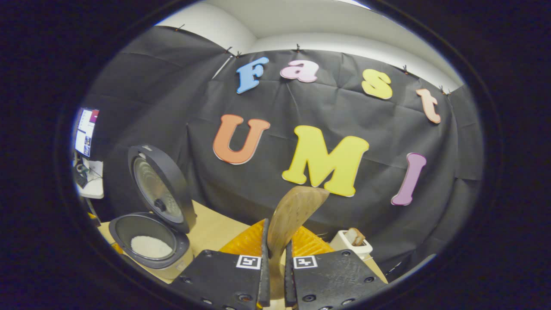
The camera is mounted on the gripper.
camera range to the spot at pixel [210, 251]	7 cm.
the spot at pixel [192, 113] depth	68 cm.
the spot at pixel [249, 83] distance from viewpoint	64 cm.
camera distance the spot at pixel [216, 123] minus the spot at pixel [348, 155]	13 cm.
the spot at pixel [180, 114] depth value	66 cm.
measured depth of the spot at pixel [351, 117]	56 cm.
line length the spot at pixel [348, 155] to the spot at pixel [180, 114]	94 cm.
